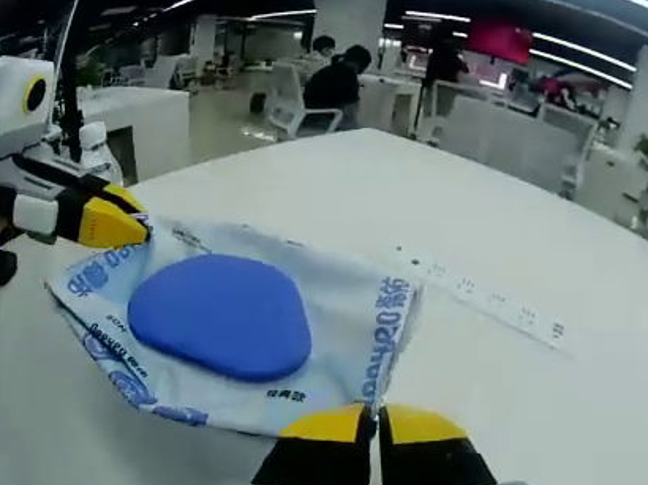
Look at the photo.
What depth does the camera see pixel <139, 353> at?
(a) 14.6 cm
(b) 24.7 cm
a
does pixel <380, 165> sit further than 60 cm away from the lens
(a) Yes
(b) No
a
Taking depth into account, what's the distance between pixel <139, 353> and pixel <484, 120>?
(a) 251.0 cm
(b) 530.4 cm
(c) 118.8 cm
c
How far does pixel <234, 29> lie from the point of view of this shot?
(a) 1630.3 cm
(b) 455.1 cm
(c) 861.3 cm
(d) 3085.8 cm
b
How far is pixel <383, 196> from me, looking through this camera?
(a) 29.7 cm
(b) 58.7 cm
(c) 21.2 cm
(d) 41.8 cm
b
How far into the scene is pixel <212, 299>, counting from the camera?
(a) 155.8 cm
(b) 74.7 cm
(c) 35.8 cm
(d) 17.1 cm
d
